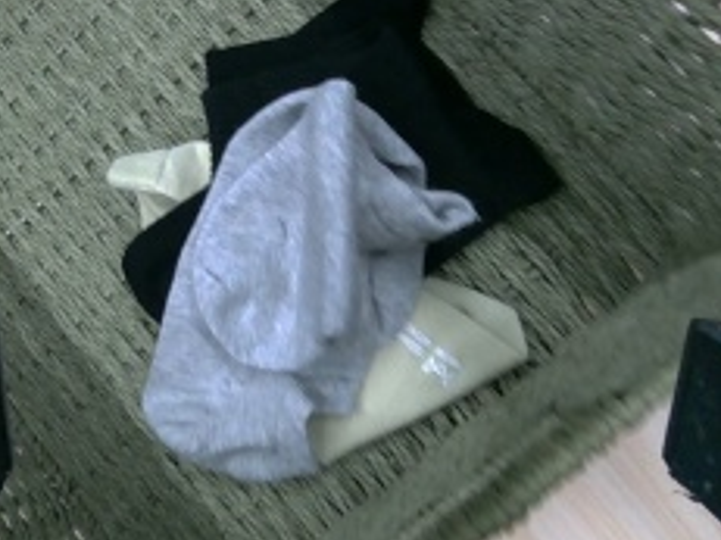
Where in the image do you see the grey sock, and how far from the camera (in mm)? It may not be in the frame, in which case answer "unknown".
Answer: x=288, y=273, 231 millimeters
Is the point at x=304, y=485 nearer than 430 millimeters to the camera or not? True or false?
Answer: True.
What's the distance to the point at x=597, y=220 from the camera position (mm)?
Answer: 268 millimeters or so.
